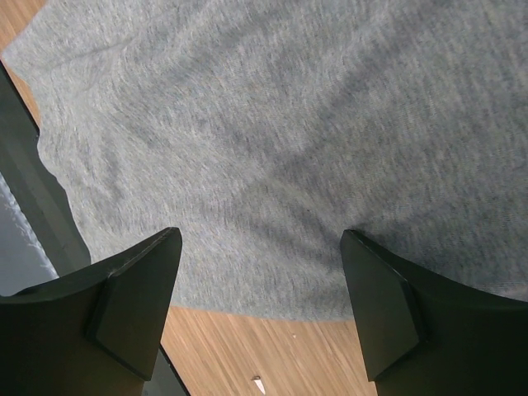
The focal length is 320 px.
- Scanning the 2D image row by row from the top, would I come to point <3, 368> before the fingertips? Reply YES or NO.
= NO
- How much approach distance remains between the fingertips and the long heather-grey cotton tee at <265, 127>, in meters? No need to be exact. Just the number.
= 0.04
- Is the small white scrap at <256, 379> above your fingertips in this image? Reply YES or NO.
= NO
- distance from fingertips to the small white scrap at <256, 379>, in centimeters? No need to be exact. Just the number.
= 13
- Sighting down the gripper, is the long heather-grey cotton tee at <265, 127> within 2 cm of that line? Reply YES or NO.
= NO
